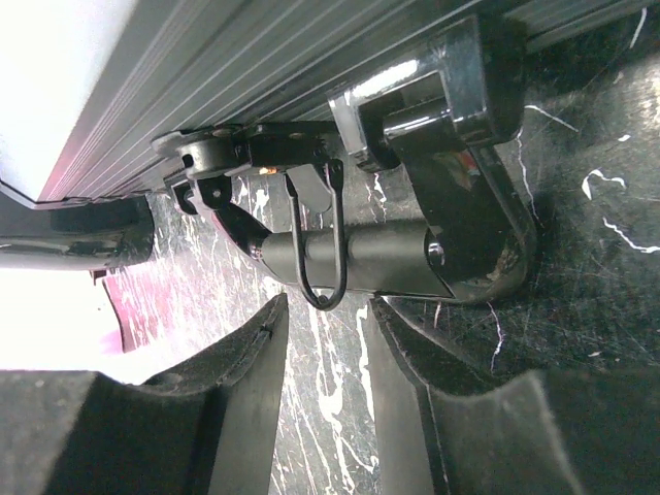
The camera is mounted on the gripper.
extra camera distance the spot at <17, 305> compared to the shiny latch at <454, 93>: 568 millimetres
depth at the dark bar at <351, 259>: 129 millimetres
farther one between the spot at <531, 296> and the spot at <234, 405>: the spot at <531, 296>
